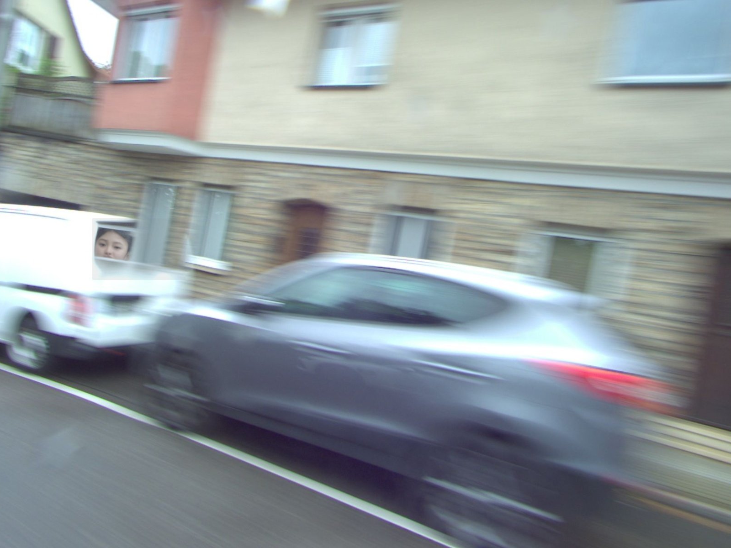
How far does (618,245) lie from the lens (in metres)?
5.87

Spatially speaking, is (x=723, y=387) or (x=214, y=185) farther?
(x=214, y=185)

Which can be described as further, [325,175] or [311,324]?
[325,175]

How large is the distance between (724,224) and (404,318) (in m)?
4.46

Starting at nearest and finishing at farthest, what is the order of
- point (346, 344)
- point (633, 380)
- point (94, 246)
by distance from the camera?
point (633, 380) → point (346, 344) → point (94, 246)

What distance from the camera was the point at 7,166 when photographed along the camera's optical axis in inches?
398

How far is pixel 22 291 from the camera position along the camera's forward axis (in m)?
4.85

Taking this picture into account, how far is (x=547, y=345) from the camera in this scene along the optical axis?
2.69 metres

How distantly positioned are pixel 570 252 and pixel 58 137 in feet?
35.2

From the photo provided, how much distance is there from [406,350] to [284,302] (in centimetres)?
118

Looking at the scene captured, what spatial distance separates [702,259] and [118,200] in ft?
33.3

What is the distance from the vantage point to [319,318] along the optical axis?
3.92 m

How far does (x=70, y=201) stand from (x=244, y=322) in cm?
865

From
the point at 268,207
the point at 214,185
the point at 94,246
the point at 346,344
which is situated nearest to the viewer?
the point at 346,344

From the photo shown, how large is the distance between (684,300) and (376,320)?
4207 millimetres

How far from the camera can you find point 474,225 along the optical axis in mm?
6425

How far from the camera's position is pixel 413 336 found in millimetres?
2991

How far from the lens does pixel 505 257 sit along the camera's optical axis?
6203 mm

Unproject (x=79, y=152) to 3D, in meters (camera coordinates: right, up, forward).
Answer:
(-6.39, 2.61, 9.85)

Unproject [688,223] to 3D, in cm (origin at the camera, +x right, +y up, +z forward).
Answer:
(375, 55, 545)

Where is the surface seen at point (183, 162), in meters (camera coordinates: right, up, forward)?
(-3.60, 2.11, 8.79)

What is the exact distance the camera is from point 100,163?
9.75 m

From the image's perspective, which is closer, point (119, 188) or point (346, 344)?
point (346, 344)
